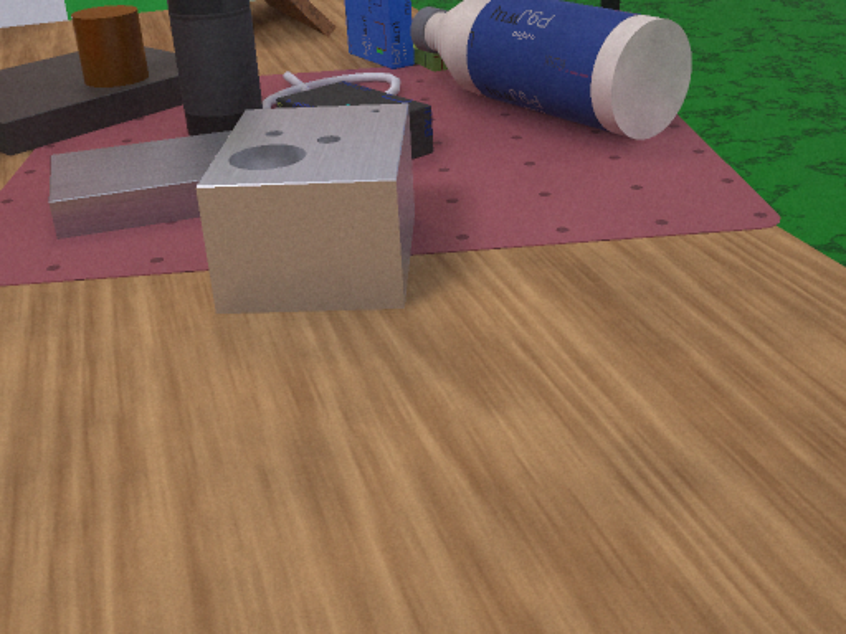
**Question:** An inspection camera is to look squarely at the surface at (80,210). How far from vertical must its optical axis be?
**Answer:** 90 degrees.

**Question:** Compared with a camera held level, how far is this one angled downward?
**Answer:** 28 degrees.

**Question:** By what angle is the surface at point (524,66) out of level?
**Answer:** 86 degrees.

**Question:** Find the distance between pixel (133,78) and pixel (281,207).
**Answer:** 33.1 cm.

